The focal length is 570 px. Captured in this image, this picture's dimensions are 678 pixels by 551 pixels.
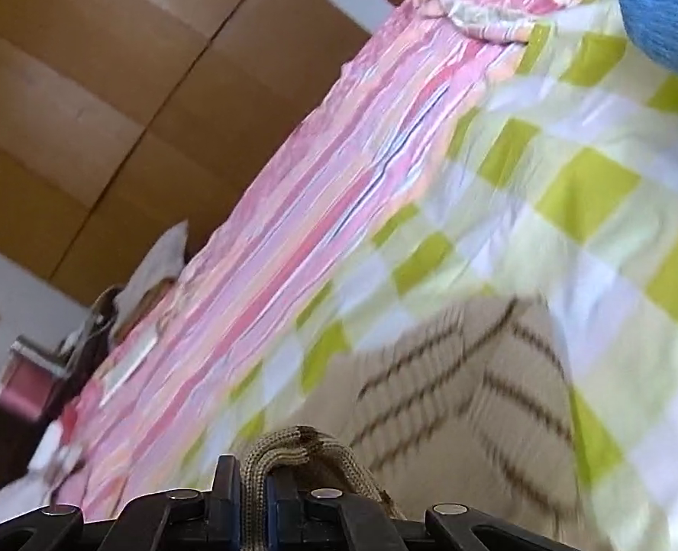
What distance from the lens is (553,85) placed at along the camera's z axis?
43.2 cm

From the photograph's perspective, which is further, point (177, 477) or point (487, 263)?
point (177, 477)

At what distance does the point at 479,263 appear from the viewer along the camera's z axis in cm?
37.7

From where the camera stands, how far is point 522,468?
233mm

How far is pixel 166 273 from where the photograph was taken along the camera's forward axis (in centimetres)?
145.7

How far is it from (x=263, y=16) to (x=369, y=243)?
1.81 meters

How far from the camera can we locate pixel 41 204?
2.17m

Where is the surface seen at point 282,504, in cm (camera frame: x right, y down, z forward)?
(-1.0, 4.1, 9.7)

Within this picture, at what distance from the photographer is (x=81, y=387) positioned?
4.884 ft

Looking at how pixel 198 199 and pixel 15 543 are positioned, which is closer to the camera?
pixel 15 543

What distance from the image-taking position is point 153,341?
3.767 feet

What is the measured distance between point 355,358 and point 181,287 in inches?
36.00

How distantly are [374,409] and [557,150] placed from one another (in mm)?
211

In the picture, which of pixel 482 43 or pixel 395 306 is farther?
pixel 482 43

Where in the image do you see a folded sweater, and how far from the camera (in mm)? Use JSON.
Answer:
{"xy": [465, 383], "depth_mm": 303}

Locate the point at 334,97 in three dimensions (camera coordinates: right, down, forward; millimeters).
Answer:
(-3, -363, 1125)

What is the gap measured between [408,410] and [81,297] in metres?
2.38

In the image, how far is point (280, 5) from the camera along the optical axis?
80.35 inches
